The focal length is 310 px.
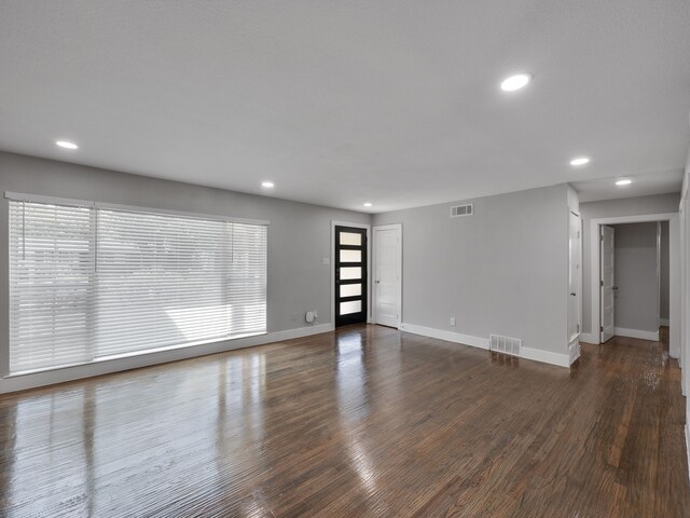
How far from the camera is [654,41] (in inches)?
60.5

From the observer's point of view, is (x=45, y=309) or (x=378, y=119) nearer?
(x=378, y=119)

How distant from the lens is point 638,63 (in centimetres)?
170

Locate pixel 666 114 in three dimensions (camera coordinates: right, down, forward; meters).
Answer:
(2.34, -1.04, 2.29)

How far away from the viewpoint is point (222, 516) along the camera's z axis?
1739mm

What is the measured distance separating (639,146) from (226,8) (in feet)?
11.7

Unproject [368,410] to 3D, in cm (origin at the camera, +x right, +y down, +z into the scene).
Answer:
(22, 144, 299)

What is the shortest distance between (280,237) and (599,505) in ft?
16.3

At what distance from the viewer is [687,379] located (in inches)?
99.0

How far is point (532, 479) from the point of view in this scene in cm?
205

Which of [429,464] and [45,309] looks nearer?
[429,464]

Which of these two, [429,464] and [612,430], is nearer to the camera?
[429,464]

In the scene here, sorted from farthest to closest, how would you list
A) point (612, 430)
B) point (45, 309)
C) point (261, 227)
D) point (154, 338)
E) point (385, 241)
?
point (385, 241) → point (261, 227) → point (154, 338) → point (45, 309) → point (612, 430)

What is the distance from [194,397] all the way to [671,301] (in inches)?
260

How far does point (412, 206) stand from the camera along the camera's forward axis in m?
6.21

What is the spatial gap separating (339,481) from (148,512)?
110cm

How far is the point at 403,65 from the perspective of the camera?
1763mm

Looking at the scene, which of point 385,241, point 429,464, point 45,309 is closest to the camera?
point 429,464

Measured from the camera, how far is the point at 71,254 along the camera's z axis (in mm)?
3660

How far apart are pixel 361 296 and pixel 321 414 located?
169 inches

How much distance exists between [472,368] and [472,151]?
9.06 feet

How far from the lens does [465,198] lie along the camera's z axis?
5.36 m

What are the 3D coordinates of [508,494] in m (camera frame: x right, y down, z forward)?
(1.00, 1.44, 1.92)
